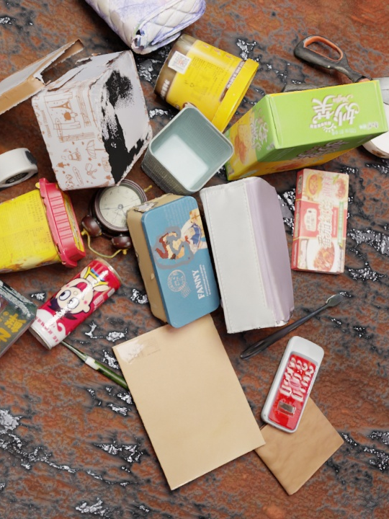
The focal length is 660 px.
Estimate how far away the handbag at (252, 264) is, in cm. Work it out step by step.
Edges: (238, 180), (267, 327)
Physical size across the view ≈ 20.8 cm
Size in pixels = √((267 - 238)² + (327 - 180)²) = 150 px
Distance from the camera = focal length · physical size / size in pixels = 660 · 20.8 / 150 = 91.5 cm
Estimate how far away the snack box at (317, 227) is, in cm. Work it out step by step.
Edges: (323, 171), (317, 272)
Physical size across the view ≈ 15.3 cm
Size in pixels = √((323 - 317)² + (272 - 171)²) = 101 px
Distance from the camera = focal length · physical size / size in pixels = 660 · 15.3 / 101 = 100.0 cm
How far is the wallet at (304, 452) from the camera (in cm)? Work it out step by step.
Edges: (268, 468), (329, 421)
Physical size across the view ≈ 11.2 cm
Size in pixels = √((329 - 268)² + (468 - 421)²) = 77 px
Distance from the camera = focal length · physical size / size in pixels = 660 · 11.2 / 77 = 96.0 cm
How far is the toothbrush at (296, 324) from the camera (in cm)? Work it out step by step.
Edges: (240, 358), (343, 294)
Physical size across the view ≈ 18.0 cm
Size in pixels = √((343 - 240)² + (358 - 294)²) = 121 px
Distance from the camera = focal length · physical size / size in pixels = 660 · 18.0 / 121 = 98.2 cm
